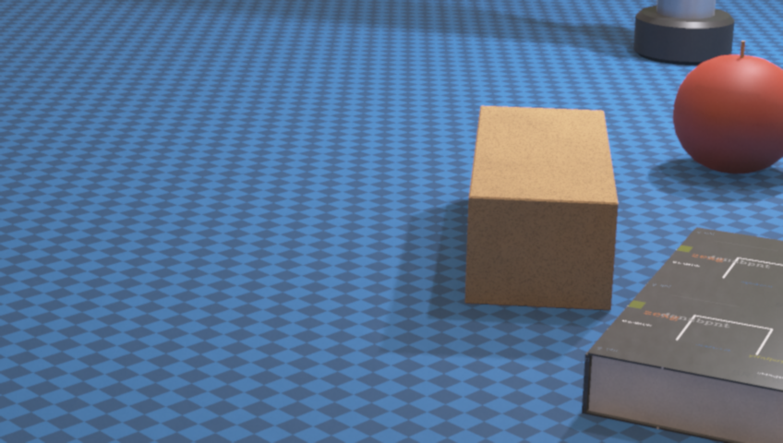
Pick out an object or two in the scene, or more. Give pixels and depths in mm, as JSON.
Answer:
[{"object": "box", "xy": [541, 209], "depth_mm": 764}]

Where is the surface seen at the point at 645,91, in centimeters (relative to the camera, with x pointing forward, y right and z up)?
(119.1, 19.0, 9.7)

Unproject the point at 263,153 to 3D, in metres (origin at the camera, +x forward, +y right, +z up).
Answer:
(1.020, -0.082, 0.043)

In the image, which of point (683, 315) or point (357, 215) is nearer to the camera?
point (683, 315)

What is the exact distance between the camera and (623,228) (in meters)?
0.895

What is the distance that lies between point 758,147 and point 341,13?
568 millimetres

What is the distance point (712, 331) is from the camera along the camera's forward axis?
0.683 m

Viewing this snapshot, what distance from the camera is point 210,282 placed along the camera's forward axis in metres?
0.804

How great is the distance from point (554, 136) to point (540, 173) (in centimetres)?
7.0

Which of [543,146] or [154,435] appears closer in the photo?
[154,435]

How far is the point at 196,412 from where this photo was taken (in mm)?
664

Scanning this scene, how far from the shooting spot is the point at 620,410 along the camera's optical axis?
0.664 meters

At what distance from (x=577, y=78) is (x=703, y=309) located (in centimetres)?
53.9

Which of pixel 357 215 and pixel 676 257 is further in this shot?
pixel 357 215

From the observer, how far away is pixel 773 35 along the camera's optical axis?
1.388m

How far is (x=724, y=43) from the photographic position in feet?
4.188

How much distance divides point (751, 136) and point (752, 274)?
8.93 inches

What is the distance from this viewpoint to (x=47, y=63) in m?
1.242
